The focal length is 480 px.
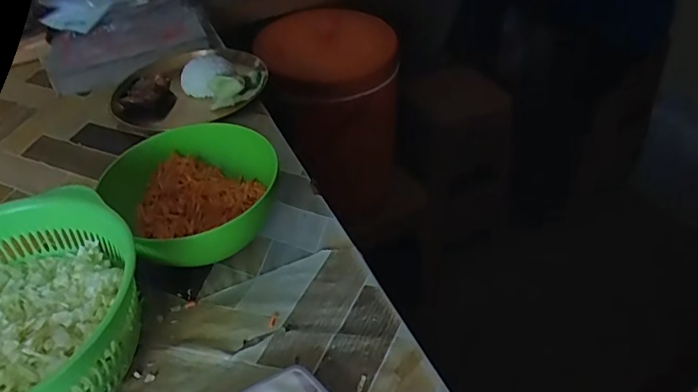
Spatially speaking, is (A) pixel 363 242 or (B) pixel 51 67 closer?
(B) pixel 51 67

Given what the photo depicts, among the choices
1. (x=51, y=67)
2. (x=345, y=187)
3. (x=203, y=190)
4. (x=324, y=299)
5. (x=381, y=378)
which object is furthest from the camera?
(x=345, y=187)

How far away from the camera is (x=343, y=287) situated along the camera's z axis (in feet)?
1.617

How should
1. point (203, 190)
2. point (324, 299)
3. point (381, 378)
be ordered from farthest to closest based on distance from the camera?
point (203, 190)
point (324, 299)
point (381, 378)

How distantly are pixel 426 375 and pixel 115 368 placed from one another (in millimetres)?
253

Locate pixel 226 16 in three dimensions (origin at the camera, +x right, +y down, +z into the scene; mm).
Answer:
(-321, -473, 1272)

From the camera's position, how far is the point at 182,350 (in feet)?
1.474

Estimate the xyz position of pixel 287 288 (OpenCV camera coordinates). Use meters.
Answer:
(-0.063, 0.094, 0.493)

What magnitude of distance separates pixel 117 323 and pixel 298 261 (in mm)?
194

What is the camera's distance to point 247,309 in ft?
1.561

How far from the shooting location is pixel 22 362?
1.176 ft

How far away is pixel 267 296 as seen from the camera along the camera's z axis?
486 millimetres

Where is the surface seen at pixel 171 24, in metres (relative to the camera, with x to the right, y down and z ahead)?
(-0.326, -0.315, 0.891)

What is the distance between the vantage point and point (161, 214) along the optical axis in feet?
1.734

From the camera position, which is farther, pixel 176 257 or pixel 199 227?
pixel 199 227

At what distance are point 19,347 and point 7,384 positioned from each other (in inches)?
1.04

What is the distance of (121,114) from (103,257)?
1.173ft

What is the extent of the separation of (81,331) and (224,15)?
1.070 m

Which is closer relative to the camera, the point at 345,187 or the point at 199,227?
the point at 199,227

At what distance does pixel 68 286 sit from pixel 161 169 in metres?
0.186

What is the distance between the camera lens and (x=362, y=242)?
1.544 metres

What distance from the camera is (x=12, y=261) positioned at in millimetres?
457

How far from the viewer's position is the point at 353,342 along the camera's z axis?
44.4 centimetres
